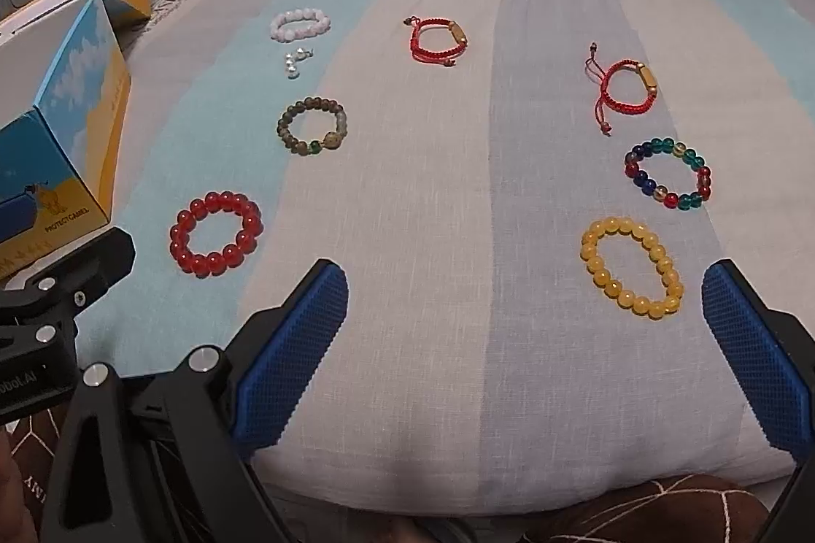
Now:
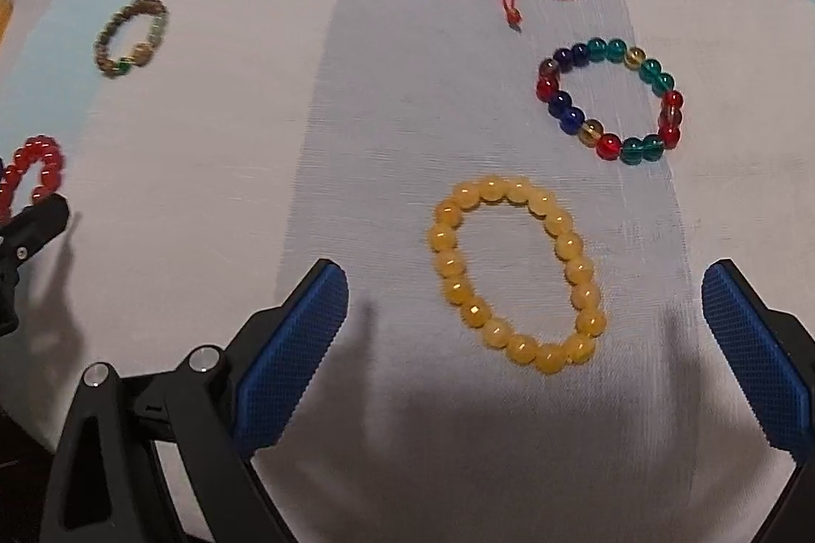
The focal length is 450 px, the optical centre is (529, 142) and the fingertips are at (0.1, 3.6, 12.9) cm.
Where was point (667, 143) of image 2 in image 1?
[704, 197]
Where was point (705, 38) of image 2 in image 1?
[722, 131]
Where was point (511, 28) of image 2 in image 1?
[604, 134]
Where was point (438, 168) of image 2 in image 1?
[578, 215]
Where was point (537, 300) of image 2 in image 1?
[644, 281]
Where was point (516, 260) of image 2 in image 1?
[630, 262]
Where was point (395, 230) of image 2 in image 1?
[559, 250]
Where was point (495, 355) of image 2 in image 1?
[626, 312]
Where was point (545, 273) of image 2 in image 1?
[646, 268]
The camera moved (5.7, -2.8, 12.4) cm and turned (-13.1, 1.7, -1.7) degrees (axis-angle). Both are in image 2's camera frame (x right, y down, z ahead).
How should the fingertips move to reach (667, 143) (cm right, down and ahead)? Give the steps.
Match in image 1: (704, 197)
Lens distortion: too large to triangulate
Depth: about 18.4 cm
Right of the camera: about 5.8 cm
Down from the camera: about 0.0 cm
Offset = (right, down, depth) - fingertips = (5.8, 0.0, 18.4) - (0.1, 3.6, 12.9) = (5.7, -3.6, 5.5) cm
Is that point where the fingertips would close? no
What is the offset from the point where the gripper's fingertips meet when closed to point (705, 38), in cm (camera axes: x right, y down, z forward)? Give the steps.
Match in image 1: (722, 131)
Lens distortion: small
Corrected for the turn = (722, 131) rotated by (13.1, -1.7, 1.7) degrees = (714, 32)
Shift in x = 714 - 705 = 9 px, too small to triangulate
Depth: about 22.4 cm
Right of the camera: about 9.4 cm
Down from the camera: about -5.6 cm
Offset = (right, down, depth) - fingertips = (9.4, -5.6, 22.4) - (0.1, 3.6, 12.9) = (9.3, -9.2, 9.5) cm
Is that point where the fingertips would close? no
